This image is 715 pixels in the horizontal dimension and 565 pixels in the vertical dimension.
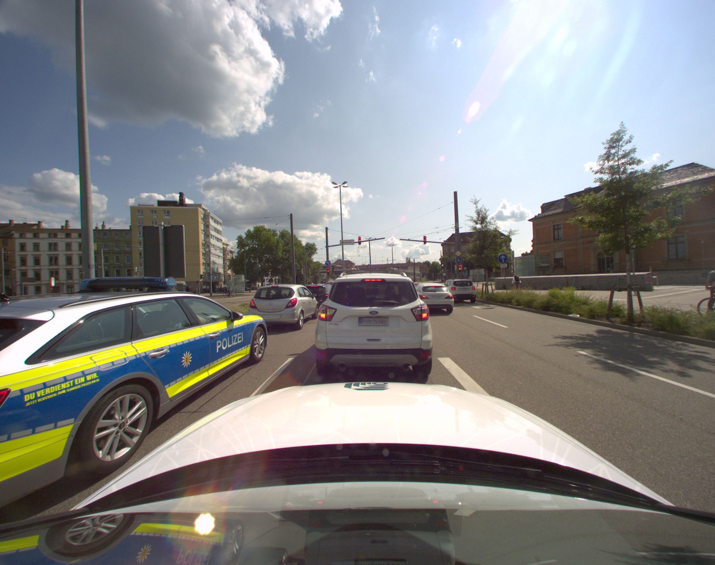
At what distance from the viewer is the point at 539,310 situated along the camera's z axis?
39.3ft

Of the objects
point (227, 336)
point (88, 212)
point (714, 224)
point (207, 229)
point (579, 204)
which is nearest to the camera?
point (227, 336)

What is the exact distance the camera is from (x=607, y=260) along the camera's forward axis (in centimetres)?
3603

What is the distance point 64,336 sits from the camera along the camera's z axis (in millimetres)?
2073

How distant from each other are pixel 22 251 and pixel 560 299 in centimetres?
10316

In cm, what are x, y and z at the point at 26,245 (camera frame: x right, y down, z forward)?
(-7952, -828, 6327)

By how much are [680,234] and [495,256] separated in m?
28.8

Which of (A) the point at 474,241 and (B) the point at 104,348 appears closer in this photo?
(B) the point at 104,348

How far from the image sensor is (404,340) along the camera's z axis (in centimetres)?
359

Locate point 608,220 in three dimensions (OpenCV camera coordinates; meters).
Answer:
(8.33, -2.03, 9.04)

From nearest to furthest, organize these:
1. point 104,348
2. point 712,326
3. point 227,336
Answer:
point 104,348, point 227,336, point 712,326

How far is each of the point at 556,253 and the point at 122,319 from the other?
5202cm

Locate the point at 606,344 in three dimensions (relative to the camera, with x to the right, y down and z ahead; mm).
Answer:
(5693, 1454, 6246)

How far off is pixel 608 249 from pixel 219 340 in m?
12.0

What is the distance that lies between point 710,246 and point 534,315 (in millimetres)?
34703

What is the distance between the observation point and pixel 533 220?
45169 mm

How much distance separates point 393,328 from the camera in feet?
12.1

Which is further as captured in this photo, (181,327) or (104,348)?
(181,327)

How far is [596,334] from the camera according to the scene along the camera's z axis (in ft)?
23.8

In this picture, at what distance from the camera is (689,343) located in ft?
20.1

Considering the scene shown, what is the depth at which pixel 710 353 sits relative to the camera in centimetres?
534

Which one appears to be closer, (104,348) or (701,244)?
(104,348)

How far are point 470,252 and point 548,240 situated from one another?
31.5m
